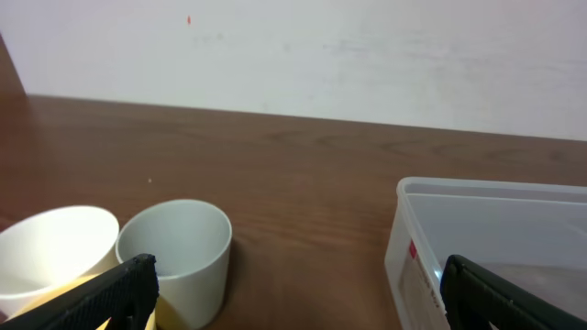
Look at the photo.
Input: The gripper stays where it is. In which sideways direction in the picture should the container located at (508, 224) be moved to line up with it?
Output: Left
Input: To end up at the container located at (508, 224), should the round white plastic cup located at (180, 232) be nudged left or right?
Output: Right
